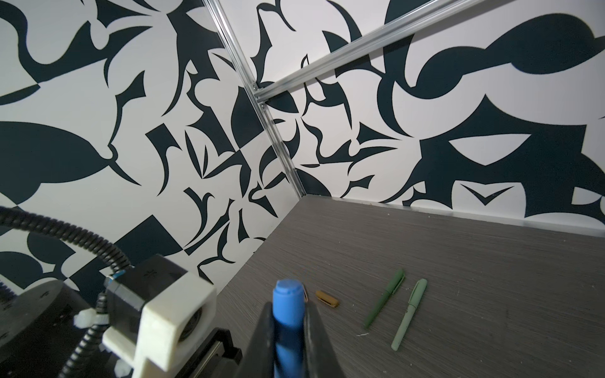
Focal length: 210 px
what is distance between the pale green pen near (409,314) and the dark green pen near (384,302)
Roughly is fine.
5 cm

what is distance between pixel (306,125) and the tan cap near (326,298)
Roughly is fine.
49 cm

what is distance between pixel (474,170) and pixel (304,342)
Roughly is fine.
56 cm

